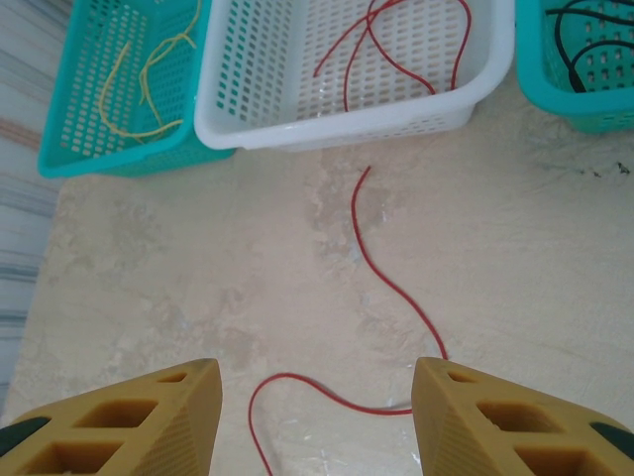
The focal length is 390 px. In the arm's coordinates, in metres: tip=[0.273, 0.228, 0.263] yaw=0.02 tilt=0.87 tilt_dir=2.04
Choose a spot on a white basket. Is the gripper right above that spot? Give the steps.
White basket: at (261, 99)
Going straight down, the gripper lands at: (466, 361)
Gap right in the picture ≈ -0.170 m
Gap up in the picture ≈ 0.262 m
Picture right, in the arm's axes = (cos(yaw), sin(yaw)) = (cos(0.02), sin(0.02)) = (1.000, 0.020)
Picture up, in the arm's axes = (-sin(yaw), cos(yaw)) = (-0.020, 1.000)
Move = gap right × picture right + gap up × picture up = -0.170 × (1.000, 0.020) + 0.262 × (-0.020, 1.000) = (-0.175, 0.259) m
New position = tip + move = (0.273, 0.228) + (-0.175, 0.259) = (0.098, 0.487) m
Length of the move = √((-0.175)² + 0.259²) = 0.313 m
Lined up (within 0.02 m)? 0.313 ≥ 0.02, so no
